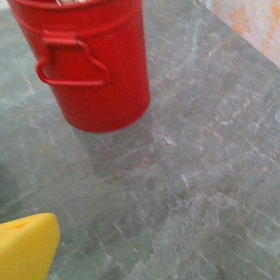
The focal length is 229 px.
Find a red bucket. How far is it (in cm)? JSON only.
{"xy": [88, 64], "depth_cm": 14.7}
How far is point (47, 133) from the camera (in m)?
0.21
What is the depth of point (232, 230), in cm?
16.4
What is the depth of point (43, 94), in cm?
24.1
